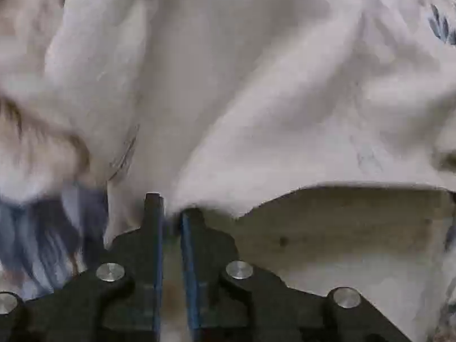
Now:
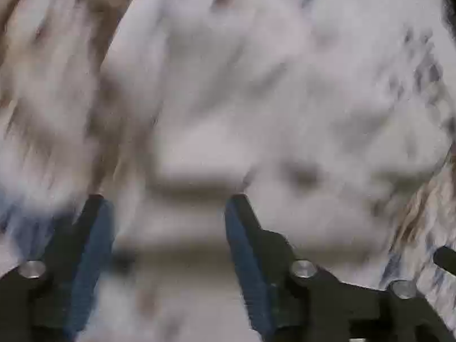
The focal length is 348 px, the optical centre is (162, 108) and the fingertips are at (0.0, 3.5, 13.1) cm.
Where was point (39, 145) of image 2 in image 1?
[9, 123]
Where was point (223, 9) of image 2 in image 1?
out of view
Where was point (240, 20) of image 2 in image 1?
out of view
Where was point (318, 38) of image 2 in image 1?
out of view
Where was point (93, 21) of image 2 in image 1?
out of view
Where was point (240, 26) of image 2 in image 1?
out of view
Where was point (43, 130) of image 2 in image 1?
[14, 104]
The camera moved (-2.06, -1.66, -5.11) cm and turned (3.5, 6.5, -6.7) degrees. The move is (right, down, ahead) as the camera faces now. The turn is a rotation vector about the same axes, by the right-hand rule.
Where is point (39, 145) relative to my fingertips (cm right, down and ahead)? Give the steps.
Same point in image 1: (9, 123)
Lens distortion: significant, but it mostly cancels in the depth
With the camera's turn undone = (9, 123) rotated by (-3.5, -6.5, 6.7) degrees = (-43, 124)
Disparity in x = -43 − 39 = -82 px
Pixels from centre = -43 − 162 = -205 px
Depth = (focal length × move right − pixels from centre × move ahead) / disparity = (348 × (-2.06) − (-205) × (-5.11)) / (-82) = (-716.88 − 1047.55) / (-82) = -1764.43 / (-82) = 21.5 cm
Right of the camera ≈ -8.0 cm
Down from the camera ≈ 2.5 cm
From the fingertips = (right, down, depth) − fingertips = (-8.0, 2.5, 21.5) − (0.0, 3.5, 13.1) = (-8.0, -1.0, 8.4) cm
Is that point where the fingertips would close? no
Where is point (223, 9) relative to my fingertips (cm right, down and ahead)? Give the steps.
Same point in image 1: out of view, so can't triangulate
Estimated depth ≈ 27.5 cm
Right of the camera ≈ 5.0 cm
Down from the camera ≈ -8.1 cm
From the fingertips = (right, down, depth) − fingertips = (5.0, -8.1, 27.5) − (0.0, 3.5, 13.1) = (5.0, -11.6, 14.4) cm
Is that point where the fingertips would close? no
